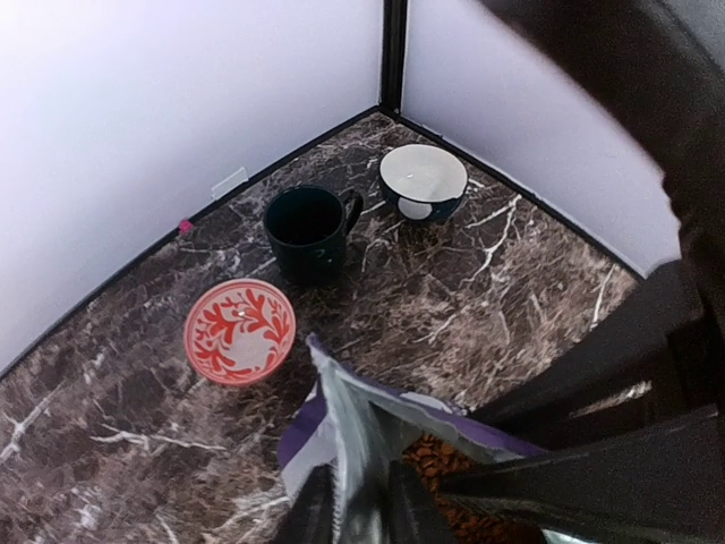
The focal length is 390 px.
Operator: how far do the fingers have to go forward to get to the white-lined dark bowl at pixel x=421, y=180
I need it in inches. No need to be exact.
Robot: 16 in forward.
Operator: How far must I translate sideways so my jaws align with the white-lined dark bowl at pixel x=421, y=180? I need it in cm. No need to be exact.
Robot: 8 cm to the right, approximately.
